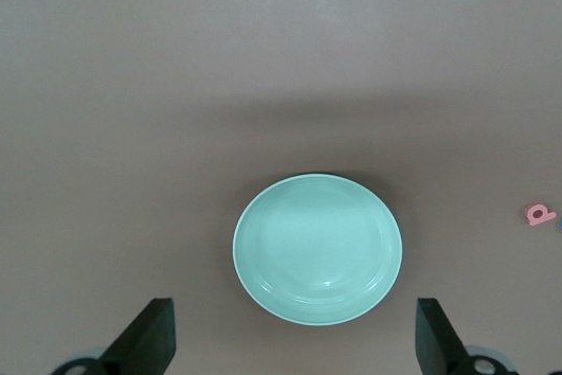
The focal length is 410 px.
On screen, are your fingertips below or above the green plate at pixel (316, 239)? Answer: Below
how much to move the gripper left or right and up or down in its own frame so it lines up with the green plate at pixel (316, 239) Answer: Right by 4 mm, down by 74 mm
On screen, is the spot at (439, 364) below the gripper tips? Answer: Yes
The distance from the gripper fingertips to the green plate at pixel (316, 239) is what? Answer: About 338 mm
